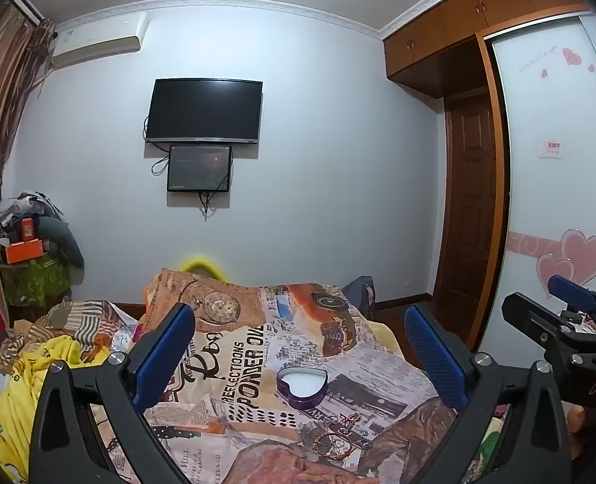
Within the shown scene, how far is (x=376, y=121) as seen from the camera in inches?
69.92

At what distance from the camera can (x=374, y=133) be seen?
1.787m

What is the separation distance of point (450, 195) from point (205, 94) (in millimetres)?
2162

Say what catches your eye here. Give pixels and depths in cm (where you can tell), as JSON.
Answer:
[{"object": "wooden wardrobe", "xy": [474, 200], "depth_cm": 170.0}, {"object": "orange box", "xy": [23, 251]}, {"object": "yellow cloth", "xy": [25, 379]}]

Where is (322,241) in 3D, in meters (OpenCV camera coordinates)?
(0.178, -0.002, 1.809)

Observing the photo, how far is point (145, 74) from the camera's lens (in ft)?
3.908

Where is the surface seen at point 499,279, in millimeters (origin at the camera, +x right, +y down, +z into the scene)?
(1066, 209, 1002)

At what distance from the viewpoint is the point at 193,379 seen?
0.402 meters

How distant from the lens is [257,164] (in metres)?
1.566

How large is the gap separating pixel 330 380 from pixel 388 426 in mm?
177

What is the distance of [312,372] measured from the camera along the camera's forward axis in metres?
0.465

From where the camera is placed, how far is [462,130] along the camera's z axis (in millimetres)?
1732

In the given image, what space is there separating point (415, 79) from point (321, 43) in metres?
0.850

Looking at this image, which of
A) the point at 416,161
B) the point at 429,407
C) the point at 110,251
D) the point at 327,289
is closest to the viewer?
the point at 429,407

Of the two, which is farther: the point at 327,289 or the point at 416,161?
the point at 416,161

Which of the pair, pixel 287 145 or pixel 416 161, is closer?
pixel 287 145

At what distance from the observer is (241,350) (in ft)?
1.765

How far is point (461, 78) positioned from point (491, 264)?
59.20 inches
